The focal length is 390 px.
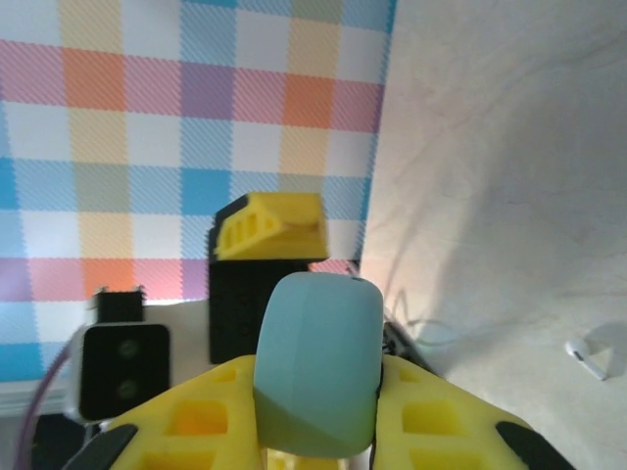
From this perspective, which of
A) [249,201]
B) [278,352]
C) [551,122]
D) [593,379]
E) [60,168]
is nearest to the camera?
[278,352]

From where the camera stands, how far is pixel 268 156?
0.70 meters

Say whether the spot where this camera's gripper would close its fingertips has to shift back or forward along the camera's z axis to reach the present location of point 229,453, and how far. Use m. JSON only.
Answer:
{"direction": "back", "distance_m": 0.031}

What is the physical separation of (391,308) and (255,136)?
379 millimetres

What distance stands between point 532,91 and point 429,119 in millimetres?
174

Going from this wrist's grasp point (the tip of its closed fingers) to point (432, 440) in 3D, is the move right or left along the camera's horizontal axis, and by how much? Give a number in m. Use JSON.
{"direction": "right", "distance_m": 0.018}

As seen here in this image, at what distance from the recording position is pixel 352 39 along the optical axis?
0.67m

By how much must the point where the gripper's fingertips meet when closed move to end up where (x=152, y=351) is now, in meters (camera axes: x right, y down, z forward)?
(-0.076, 0.019, 0.089)

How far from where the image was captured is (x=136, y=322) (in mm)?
188

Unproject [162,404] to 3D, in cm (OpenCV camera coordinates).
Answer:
(-2.7, 3.1, 7.1)

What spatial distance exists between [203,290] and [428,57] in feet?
1.86

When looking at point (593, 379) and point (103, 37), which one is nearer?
point (593, 379)

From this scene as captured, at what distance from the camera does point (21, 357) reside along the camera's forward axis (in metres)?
0.73

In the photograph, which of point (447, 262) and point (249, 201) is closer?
point (249, 201)

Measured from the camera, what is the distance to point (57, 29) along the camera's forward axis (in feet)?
1.89

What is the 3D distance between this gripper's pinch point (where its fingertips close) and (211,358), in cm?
12.2

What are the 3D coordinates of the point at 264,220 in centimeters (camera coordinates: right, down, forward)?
(-1.9, -0.6, 16.0)

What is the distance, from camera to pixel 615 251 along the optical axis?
269mm

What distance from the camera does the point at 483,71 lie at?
16.04 inches

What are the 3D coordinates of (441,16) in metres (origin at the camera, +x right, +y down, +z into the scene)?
(0.169, -0.281, 0.487)

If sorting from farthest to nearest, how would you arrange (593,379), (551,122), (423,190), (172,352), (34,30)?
(34,30)
(423,190)
(551,122)
(593,379)
(172,352)

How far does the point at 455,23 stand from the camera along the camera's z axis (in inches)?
18.05

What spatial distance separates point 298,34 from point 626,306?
0.60 meters

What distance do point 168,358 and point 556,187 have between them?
0.32 meters

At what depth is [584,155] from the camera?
11.55 inches

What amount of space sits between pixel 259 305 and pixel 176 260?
22.42 inches
